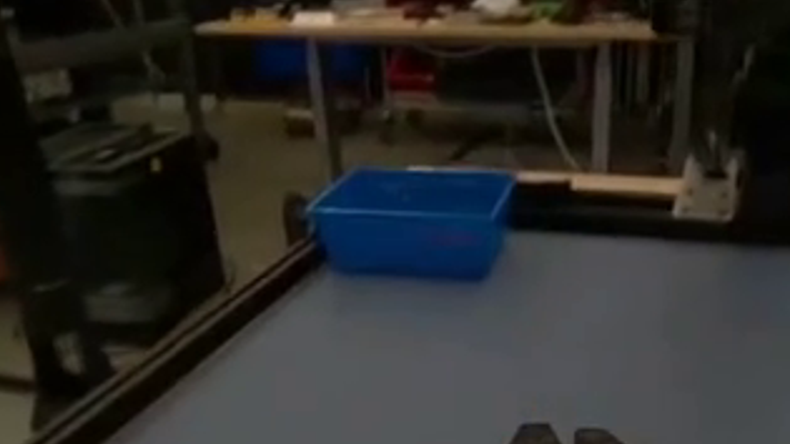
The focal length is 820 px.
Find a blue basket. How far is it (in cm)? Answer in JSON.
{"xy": [410, 222], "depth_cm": 61.5}
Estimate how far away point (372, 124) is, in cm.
403.9
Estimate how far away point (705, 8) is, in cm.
48.0
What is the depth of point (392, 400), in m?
0.48
